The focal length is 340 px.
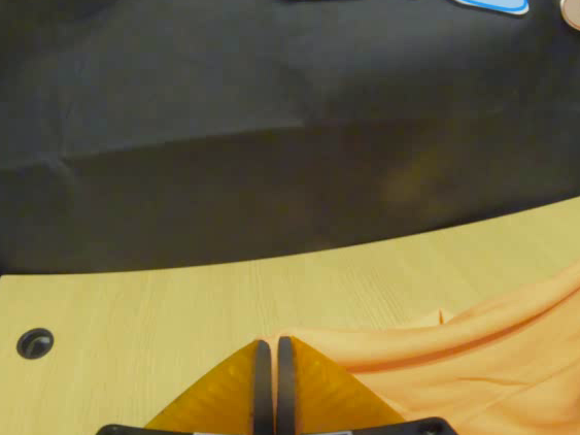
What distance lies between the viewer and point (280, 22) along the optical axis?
33.0 centimetres

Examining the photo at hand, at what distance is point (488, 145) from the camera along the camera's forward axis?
0.44 meters

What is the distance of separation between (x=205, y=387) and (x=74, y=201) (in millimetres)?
396

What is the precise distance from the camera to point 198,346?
0.32m

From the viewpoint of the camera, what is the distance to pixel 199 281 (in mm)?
410

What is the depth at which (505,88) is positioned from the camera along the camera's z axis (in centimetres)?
39.7

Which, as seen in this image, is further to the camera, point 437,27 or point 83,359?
point 437,27

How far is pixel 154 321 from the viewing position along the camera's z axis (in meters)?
0.35

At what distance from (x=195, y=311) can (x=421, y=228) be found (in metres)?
0.36

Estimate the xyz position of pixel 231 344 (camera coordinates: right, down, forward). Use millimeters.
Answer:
(-60, 154, 321)

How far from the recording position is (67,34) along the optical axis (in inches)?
11.53

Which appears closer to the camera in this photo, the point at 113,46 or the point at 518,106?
the point at 113,46

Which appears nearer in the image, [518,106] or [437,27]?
[437,27]

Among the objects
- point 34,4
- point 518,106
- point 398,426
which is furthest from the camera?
point 518,106

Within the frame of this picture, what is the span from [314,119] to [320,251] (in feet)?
0.67

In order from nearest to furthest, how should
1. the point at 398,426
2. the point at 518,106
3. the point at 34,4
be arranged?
the point at 398,426 < the point at 34,4 < the point at 518,106

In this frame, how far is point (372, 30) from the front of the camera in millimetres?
343

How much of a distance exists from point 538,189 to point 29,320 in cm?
87.6

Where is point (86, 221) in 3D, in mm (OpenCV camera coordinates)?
(-283, 9, 396)

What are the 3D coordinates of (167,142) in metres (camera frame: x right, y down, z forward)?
(-0.148, -0.102, 0.370)

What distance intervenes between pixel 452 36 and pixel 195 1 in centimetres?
34.9

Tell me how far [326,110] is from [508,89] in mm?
314

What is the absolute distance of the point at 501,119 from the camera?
1.381 feet
